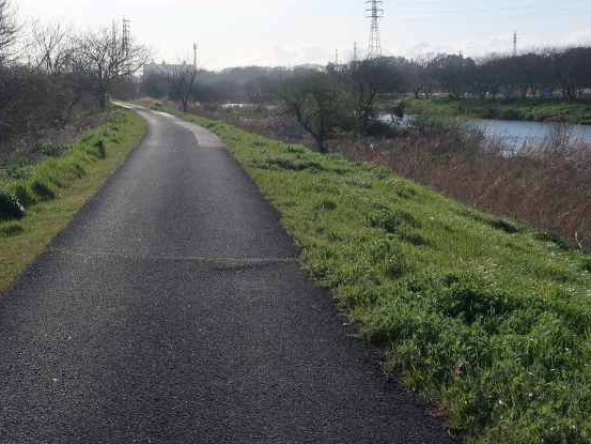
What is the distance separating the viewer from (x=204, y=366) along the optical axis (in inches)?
193

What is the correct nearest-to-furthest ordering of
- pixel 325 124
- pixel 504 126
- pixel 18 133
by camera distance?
1. pixel 18 133
2. pixel 325 124
3. pixel 504 126

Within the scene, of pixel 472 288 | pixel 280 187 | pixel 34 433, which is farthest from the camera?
pixel 280 187

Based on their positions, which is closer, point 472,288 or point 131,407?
point 131,407

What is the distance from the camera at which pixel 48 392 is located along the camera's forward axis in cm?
443

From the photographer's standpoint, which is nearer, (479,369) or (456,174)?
(479,369)

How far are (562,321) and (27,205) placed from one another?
866 cm

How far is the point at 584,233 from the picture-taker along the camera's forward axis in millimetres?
14111

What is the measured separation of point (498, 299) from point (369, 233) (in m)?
3.26

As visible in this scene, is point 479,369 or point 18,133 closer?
point 479,369

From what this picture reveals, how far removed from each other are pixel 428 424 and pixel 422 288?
2.32 metres

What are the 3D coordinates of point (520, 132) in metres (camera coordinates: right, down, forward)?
(14.04, -5.64, 42.86)

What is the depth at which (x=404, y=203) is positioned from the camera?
1191 centimetres

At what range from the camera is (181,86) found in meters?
72.3

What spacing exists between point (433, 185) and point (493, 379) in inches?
560

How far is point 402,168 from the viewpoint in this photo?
71.2ft

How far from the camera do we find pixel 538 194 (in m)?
16.4

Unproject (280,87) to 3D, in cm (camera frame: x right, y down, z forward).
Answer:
(-80, -711, 3540)

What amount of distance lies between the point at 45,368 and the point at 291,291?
8.79 ft

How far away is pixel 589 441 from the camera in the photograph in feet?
11.5

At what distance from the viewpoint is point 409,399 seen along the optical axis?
4518 millimetres

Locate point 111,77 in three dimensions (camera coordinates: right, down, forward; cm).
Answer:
(-1586, -1245, 5717)

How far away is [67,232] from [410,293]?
17.2 ft
